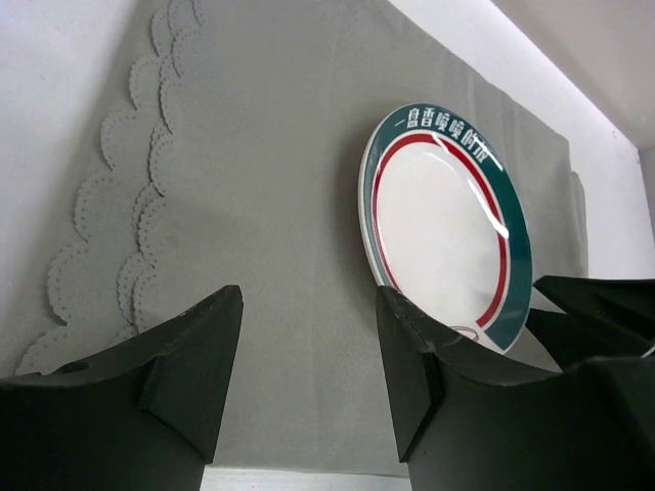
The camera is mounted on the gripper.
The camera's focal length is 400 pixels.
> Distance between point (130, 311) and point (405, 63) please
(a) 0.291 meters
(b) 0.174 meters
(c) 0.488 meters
a
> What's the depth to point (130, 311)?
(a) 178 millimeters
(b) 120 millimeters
a
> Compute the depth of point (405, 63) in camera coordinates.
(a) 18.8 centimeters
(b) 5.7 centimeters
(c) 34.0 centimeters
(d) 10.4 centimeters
c
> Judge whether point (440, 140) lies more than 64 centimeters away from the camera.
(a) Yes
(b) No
b
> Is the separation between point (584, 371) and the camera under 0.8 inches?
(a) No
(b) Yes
a
